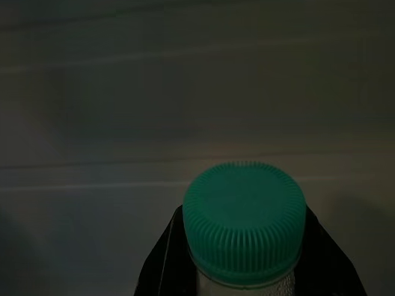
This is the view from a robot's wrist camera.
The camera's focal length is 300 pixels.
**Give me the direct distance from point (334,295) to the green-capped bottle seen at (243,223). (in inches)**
1.0

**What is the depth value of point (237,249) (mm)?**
62

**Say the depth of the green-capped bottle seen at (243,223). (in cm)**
6.4

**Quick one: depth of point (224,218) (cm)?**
6.6

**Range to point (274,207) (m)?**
0.068

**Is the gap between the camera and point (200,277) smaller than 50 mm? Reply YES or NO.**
NO

